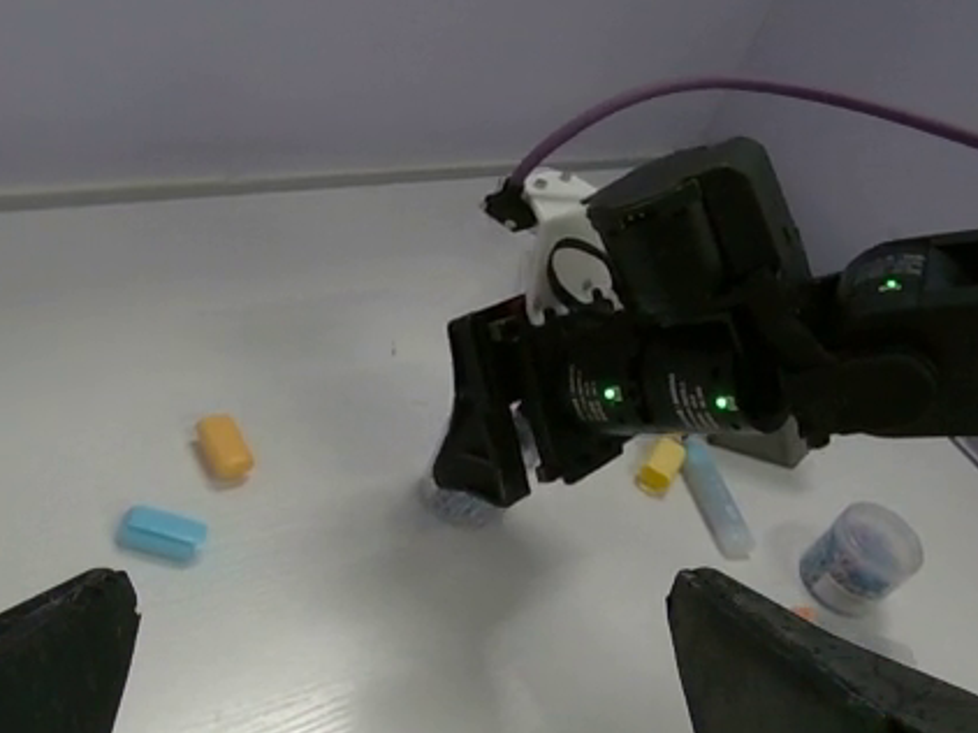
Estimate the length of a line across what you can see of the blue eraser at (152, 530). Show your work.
Actual size ≈ 4.4 cm
Edge pixels: (121, 522), (202, 543)
Apparent size = √((202 − 121)² + (543 − 522)²) = 84 px
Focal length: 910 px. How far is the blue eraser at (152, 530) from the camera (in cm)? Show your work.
Depth = focal length × actual size / apparent size = 910 × 4.4 / 84 = 47.7 cm
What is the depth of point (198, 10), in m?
0.63
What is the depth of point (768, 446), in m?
0.67
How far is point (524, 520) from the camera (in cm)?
57.9
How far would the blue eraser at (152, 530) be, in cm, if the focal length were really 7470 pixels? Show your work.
Depth = focal length × actual size / apparent size = 7470 × 4.4 / 84 = 391.3 cm
